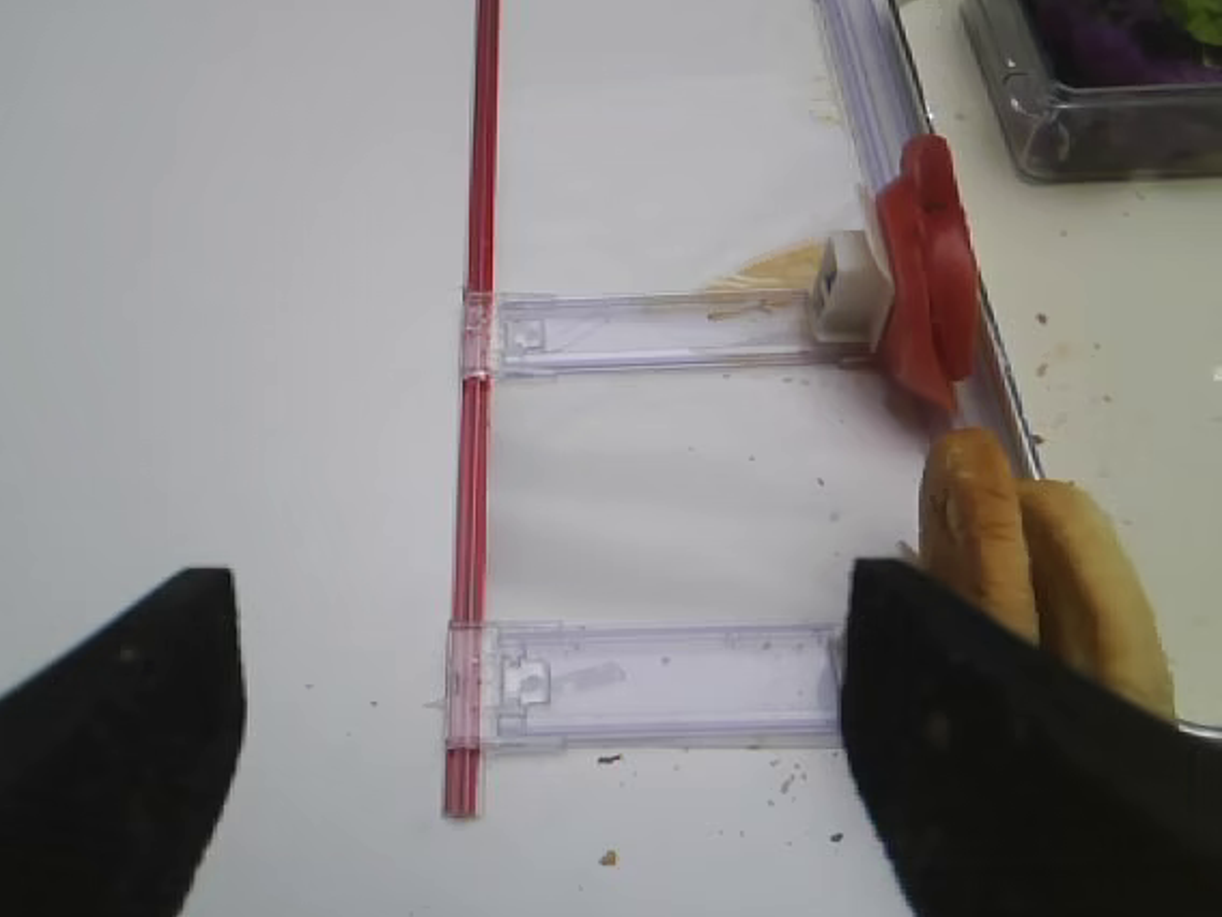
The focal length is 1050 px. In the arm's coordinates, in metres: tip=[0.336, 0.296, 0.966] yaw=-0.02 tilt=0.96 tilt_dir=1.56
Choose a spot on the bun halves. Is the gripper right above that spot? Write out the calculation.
Bun halves: at (1040, 560)
Where the gripper would land: (549, 911)
Offset right in the image ≈ 0.121 m
Offset up in the image ≈ 0.064 m
Image right, in the arm's axes = (cos(yaw), sin(yaw)) = (cos(-0.02), sin(-0.02)) = (1.000, -0.020)
Image up, in the arm's axes = (-sin(yaw), cos(yaw)) = (0.020, 1.000)
Move = offset right × image right + offset up × image up = 0.121 × (1.000, -0.020) + 0.064 × (0.020, 1.000) = (0.122, 0.062) m
Target = tip + move = (0.336, 0.296) + (0.122, 0.062) = (0.458, 0.358) m
Length of the move = √(0.122² + 0.062²) = 0.137 m
Lined up (within 0.02 m)? 0.137 ≥ 0.02, so no
